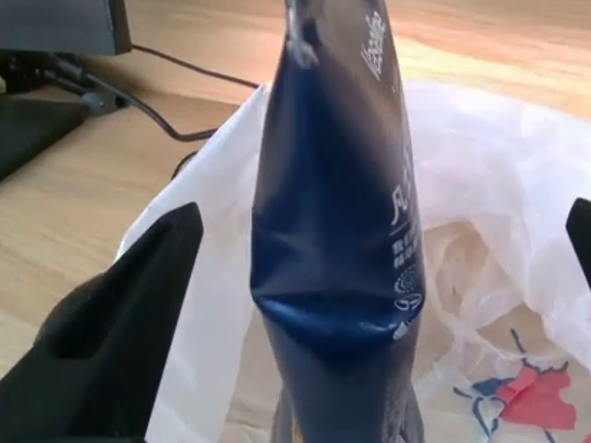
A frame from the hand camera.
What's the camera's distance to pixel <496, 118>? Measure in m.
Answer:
0.209 m
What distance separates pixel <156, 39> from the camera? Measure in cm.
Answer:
51.7 cm
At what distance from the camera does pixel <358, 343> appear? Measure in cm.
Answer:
8.4 cm
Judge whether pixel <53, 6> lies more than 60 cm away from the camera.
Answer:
No
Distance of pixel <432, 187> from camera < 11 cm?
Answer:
No
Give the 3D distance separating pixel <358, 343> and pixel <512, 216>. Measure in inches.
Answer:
6.4 in
